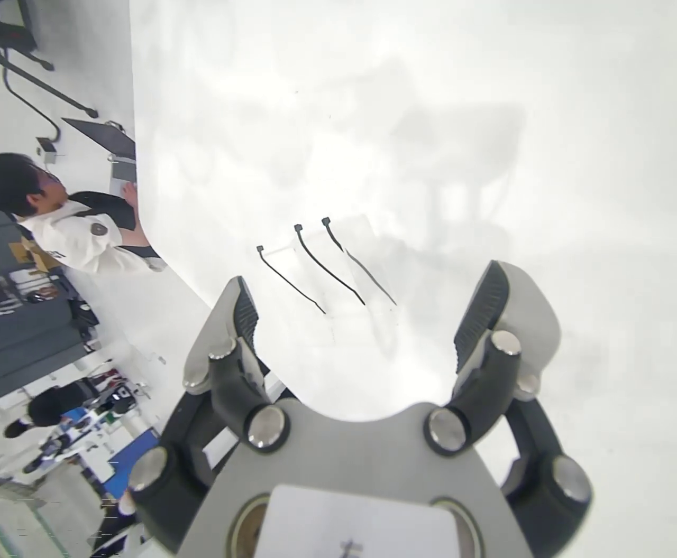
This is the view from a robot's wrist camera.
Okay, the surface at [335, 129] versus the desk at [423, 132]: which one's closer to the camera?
The desk at [423, 132].
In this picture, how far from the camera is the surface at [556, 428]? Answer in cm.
17.6 cm.
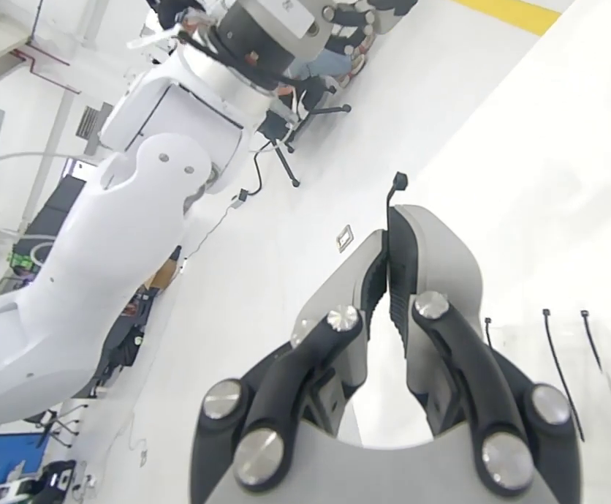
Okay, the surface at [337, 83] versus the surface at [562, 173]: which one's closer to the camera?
The surface at [562, 173].
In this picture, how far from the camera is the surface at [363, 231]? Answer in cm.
164.9 cm.
